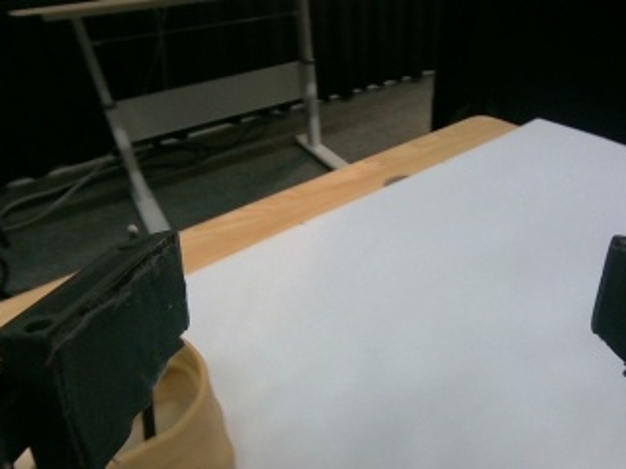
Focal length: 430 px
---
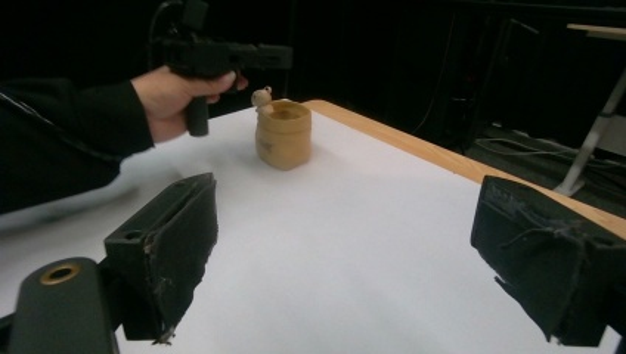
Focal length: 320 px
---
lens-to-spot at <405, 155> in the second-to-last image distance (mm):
566
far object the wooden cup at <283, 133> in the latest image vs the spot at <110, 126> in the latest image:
wooden cup at <283, 133> in the latest image
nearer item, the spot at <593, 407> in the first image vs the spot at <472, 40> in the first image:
spot at <593, 407> in the first image
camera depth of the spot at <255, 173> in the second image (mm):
445
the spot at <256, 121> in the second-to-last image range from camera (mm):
2334
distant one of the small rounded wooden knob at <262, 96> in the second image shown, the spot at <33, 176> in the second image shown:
small rounded wooden knob at <262, 96> in the second image shown
